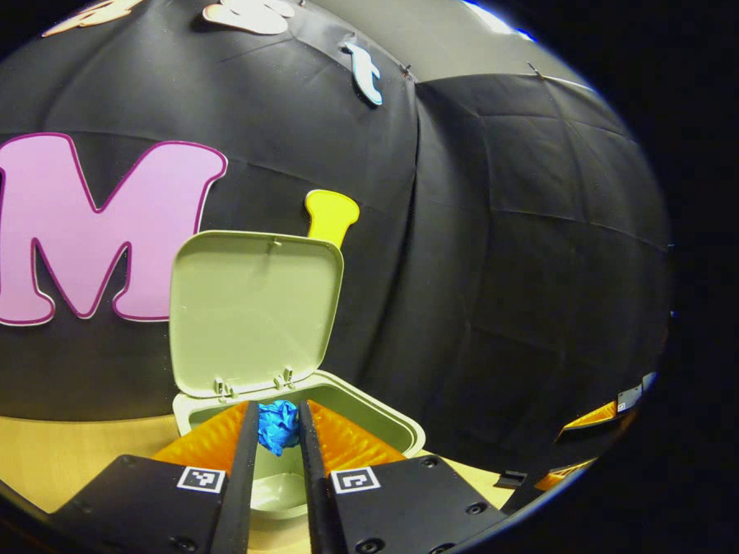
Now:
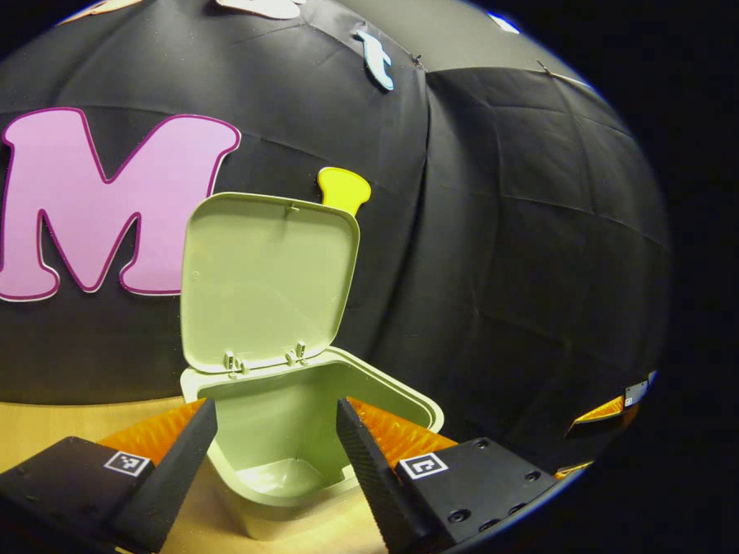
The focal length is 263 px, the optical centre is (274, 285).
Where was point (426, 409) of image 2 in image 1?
[408, 429]
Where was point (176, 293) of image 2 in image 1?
[167, 320]
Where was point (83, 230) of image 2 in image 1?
[76, 259]
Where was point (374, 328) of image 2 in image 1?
[366, 345]
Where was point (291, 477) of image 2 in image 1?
[286, 490]
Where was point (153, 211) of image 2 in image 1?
[143, 240]
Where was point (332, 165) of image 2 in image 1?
[319, 188]
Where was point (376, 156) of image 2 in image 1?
[364, 175]
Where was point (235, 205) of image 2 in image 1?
[220, 242]
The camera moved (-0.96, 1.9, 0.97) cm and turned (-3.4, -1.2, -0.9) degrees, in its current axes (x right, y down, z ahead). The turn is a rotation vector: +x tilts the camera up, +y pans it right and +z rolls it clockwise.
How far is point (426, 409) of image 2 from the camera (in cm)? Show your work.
In image 1: (408, 429)
Lens distortion: too large to triangulate
Depth ~ 18.4 cm
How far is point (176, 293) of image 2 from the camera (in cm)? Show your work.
In image 1: (167, 320)
Lens distortion: small
Without the rotation = (167, 320) rotated by (3.4, 1.2, 0.9) degrees = (174, 302)
Parallax in y = 302 - 293 = 9 px, too small to triangulate
Depth ~ 38.1 cm
